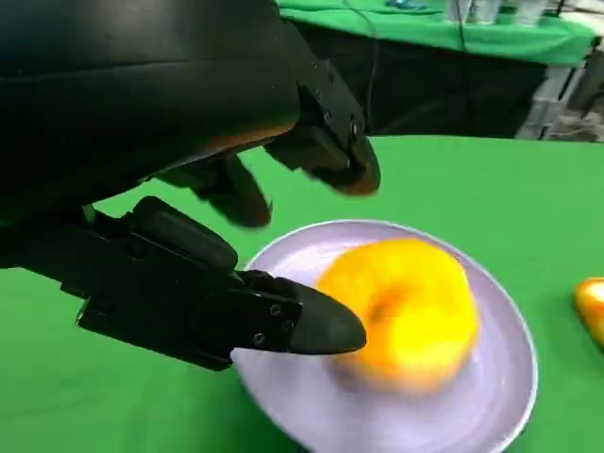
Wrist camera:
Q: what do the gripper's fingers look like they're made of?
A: black plastic or metal, maybe with rubbery tips
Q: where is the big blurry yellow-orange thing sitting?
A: it's on the pale purple plate.
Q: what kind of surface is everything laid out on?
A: a bright green tabletop
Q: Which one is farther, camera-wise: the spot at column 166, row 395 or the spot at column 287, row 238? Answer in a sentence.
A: Checking the spot at column 166, row 395 against the spot at column 287, row 238, the farther from the camera turns out to be the spot at column 287, row 238.
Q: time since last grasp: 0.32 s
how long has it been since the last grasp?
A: 0.32 s
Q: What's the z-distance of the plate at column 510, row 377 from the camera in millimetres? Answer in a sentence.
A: The camera is separated from the plate at column 510, row 377 by 230 mm.
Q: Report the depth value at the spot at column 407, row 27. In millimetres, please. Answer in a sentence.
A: The spot at column 407, row 27 appears at a camera distance of 725 mm.
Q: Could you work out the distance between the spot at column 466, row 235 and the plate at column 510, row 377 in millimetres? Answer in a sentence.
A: The direct distance between the spot at column 466, row 235 and the plate at column 510, row 377 works out to 150 mm.
